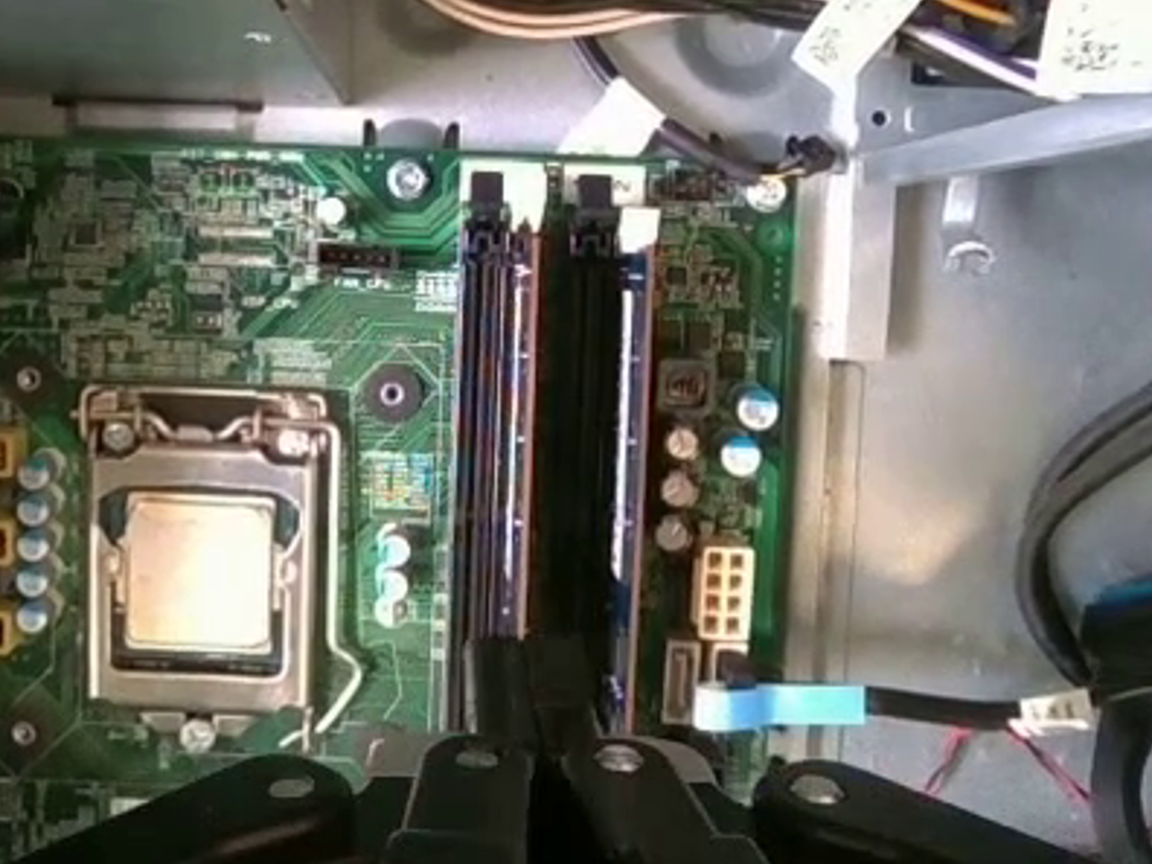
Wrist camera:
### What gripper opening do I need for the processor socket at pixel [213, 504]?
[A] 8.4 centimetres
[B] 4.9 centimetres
[B] 4.9 centimetres

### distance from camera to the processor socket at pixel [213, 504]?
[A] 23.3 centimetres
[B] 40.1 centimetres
[A] 23.3 centimetres

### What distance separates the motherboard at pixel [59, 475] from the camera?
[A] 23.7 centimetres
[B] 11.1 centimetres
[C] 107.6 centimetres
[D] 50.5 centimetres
[A] 23.7 centimetres

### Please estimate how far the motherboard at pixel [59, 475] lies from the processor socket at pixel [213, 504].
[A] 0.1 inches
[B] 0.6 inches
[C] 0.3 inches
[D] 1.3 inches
[D] 1.3 inches

